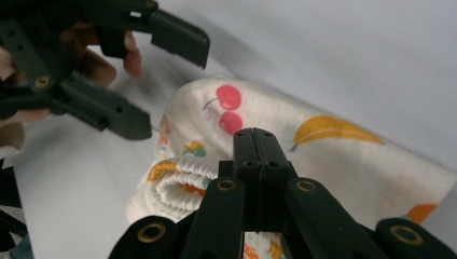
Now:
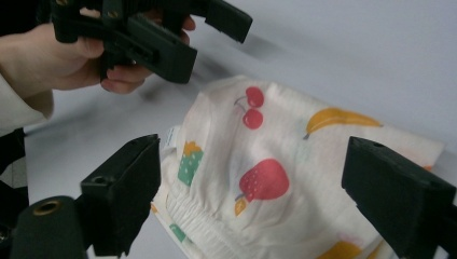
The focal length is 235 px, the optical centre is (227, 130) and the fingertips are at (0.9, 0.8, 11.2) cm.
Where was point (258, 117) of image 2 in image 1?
[236, 120]
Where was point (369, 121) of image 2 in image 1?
[368, 136]
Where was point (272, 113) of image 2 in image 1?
[252, 116]
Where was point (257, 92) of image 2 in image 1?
[231, 91]
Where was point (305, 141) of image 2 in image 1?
[292, 154]
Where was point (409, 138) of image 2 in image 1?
[414, 164]
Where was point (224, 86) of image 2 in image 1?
[192, 89]
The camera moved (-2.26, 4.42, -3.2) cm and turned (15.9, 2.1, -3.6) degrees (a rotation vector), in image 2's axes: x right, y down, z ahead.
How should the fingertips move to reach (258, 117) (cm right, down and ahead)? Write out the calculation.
Same point in image 1: (236, 120)
Lens distortion: small
With the camera's turn undone = (236, 120) rotated by (-15.9, -2.1, 3.6) degrees = (226, 187)
Parallax in y = 187 - 117 = 70 px
Pixels from centre = 187 - 130 = 57 px
Depth = (focal length * move down - pixels from centre * move ahead) / parallax = (235 * 4.42 - 57 * (-3.2)) / 70 = (1038.7 - (-182.4)) / 70 = 1221.1 / 70 = 17.4 cm
Right of the camera = (x - centre x) * depth / focal length = (258 - 227) * 17.4 / 235 = 2.3 cm
Down from the camera = (y - centre y) * depth / focal length = (117 - 130) * 17.4 / 235 = -1.0 cm
Offset = (right, down, depth) - fingertips = (2.3, -1.0, 17.4) - (0.9, 0.8, 11.2) = (1.4, -1.8, 6.2) cm
Is that point where the fingertips would close? no
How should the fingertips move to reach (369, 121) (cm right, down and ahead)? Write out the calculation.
Same point in image 1: (368, 136)
Lens distortion: small
With the camera's turn undone = (368, 136) rotated by (-15.9, -2.1, 3.6) degrees = (361, 212)
Parallax in y = 212 - 121 = 91 px
Pixels from centre = 212 - 130 = 82 px
Depth = (focal length * move down - pixels from centre * move ahead) / parallax = (235 * 4.42 - 82 * (-3.2)) / 91 = (1038.7 - (-262.4)) / 91 = 1301.1 / 91 = 14.3 cm
Right of the camera = (x - centre x) * depth / focal length = (369 - 227) * 14.3 / 235 = 8.6 cm
Down from the camera = (y - centre y) * depth / focal length = (121 - 130) * 14.3 / 235 = -0.5 cm
Offset = (right, down, depth) - fingertips = (8.6, -0.5, 14.3) - (0.9, 0.8, 11.2) = (7.7, -1.3, 3.1) cm
Is that point where the fingertips would close? no
